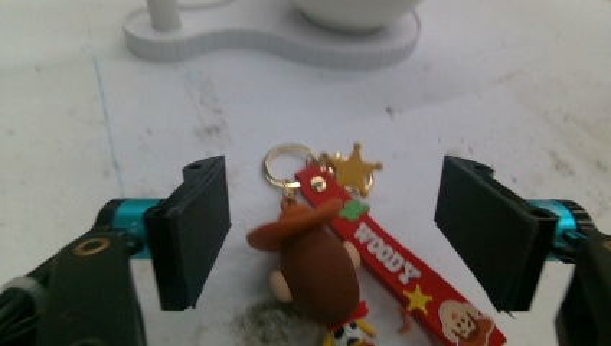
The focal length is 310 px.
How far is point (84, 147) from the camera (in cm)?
16.5
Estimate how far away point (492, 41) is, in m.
0.316
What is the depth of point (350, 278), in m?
0.115
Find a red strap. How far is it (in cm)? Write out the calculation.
Pixel: (427, 296)
Opposite edges: (380, 280), (407, 250)
Size in pixels = sqrt((407 - 380)^2 + (280 - 250)^2) = 40 px
True size ≈ 1.7 cm
Depth = focal length * true size / size in pixels = 310 * 1.7 / 40 = 13.2 cm
